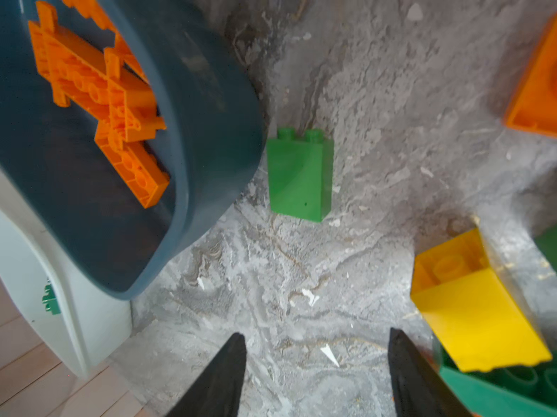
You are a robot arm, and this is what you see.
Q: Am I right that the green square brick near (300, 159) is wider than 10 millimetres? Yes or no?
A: Yes.
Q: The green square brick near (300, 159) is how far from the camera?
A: 11.8 centimetres or so.
